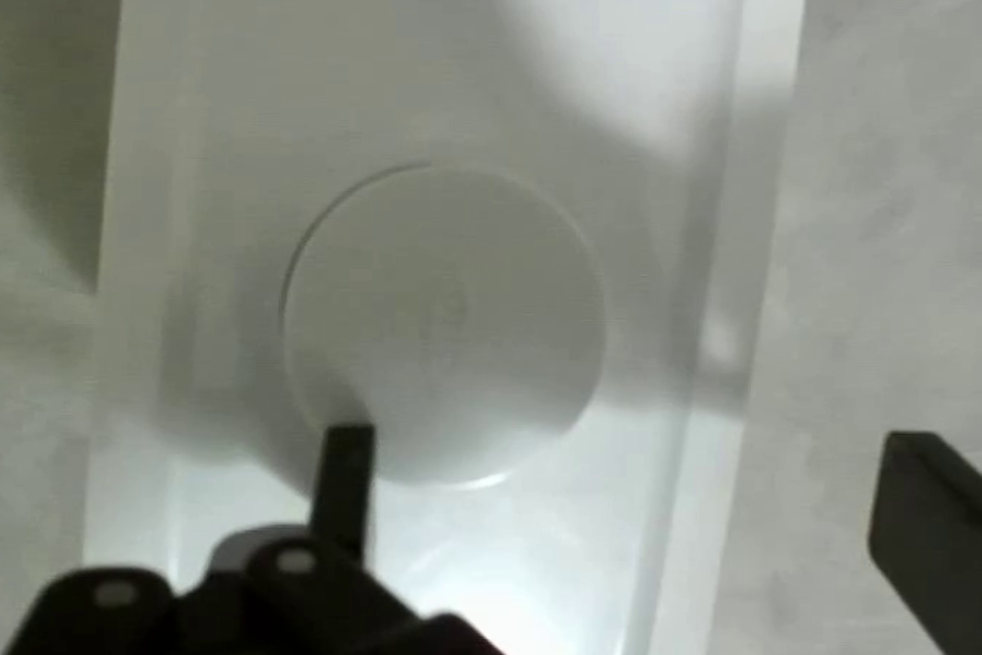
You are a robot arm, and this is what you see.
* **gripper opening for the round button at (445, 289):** 0.054 m
